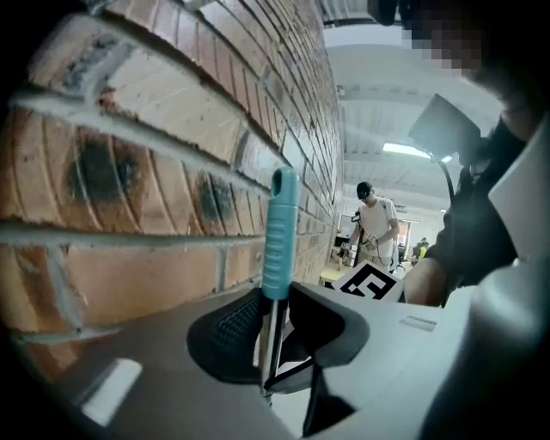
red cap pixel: Not in this picture.
